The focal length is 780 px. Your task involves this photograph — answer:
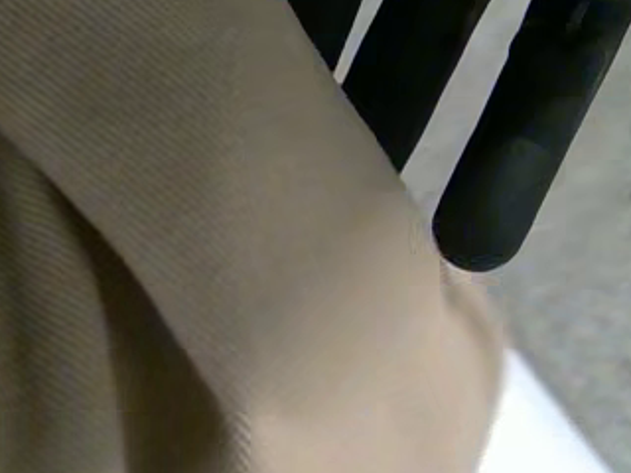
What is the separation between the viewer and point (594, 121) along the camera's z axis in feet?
2.140

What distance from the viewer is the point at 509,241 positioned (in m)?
0.130

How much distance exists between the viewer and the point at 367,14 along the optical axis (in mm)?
751

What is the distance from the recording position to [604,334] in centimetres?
62.9

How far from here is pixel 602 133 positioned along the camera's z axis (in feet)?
2.129

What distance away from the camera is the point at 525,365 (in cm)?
64.7

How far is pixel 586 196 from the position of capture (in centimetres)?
64.8

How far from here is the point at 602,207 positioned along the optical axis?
641 mm
